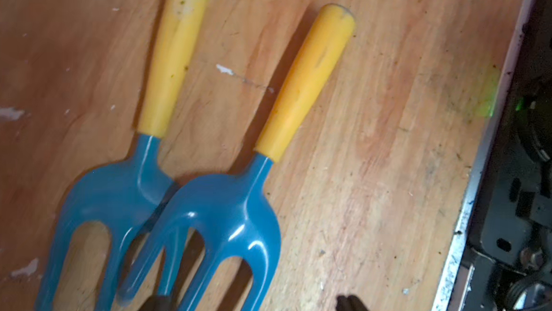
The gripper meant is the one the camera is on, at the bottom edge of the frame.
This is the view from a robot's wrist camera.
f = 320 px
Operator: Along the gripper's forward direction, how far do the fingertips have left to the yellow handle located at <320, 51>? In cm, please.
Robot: 13.3 centimeters
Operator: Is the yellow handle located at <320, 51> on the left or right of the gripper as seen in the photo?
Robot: right
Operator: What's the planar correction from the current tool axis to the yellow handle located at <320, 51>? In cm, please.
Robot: right: 4.4 centimeters; up: 4.0 centimeters
